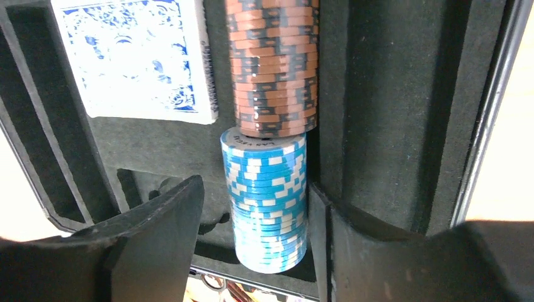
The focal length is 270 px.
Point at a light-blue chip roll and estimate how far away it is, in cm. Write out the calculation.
Location: (267, 208)
Endpoints: (230, 200), (306, 199)
Size in pixels = sqrt((306 - 230)^2 + (200 - 199)^2) = 76 px
Physical size ≈ 3.7 cm
Depth = focal length * physical size / size in pixels = 270 * 3.7 / 76 = 13.1 cm
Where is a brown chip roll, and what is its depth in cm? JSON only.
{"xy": [274, 63], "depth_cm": 10.5}
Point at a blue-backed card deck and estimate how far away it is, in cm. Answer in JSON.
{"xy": [135, 57], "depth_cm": 13.8}
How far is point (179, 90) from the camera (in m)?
0.137
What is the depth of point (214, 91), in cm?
13.5
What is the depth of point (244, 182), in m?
0.120
